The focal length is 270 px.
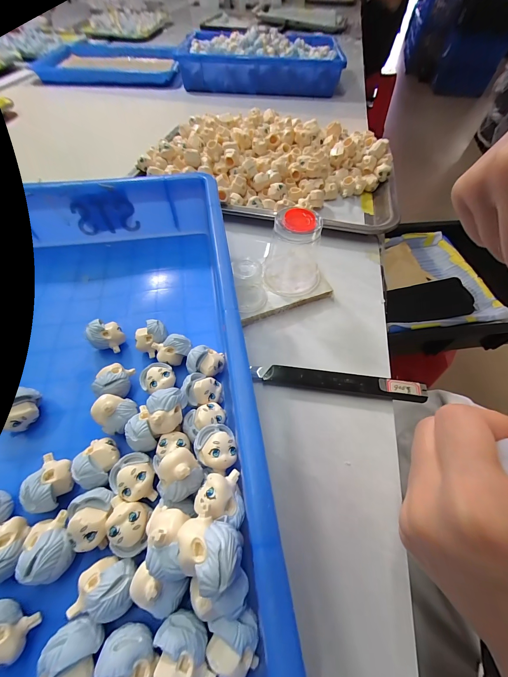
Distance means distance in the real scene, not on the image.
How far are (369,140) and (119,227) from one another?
37.3 cm

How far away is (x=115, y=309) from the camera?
0.808ft

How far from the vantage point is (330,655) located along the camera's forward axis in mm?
131

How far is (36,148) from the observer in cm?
73.7

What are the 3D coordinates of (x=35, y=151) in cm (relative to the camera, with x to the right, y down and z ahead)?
(-60.0, -51.3, 74.1)

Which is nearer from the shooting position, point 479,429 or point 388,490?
point 479,429

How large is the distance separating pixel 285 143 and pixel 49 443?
0.42 metres

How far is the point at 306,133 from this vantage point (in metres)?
0.37

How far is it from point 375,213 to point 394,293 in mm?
228

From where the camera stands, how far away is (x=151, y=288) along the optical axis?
0.861 ft

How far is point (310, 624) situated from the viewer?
13.6 cm

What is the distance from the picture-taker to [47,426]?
0.622 feet

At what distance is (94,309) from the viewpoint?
24.7 centimetres

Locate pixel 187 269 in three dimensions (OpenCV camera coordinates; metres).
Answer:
(-0.069, -0.072, 0.281)

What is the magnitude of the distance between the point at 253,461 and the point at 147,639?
9.0 centimetres

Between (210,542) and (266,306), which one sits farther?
(266,306)

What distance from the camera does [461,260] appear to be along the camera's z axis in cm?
58.4

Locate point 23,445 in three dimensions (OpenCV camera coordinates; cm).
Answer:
(-15.4, 7.2, 18.1)

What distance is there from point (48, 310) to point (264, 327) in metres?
0.20

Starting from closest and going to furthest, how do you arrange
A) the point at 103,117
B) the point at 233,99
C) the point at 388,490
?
the point at 388,490 < the point at 233,99 < the point at 103,117

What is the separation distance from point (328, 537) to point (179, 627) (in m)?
0.09

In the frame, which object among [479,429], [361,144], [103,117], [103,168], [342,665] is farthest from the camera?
[103,168]

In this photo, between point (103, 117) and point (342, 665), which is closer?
point (342, 665)
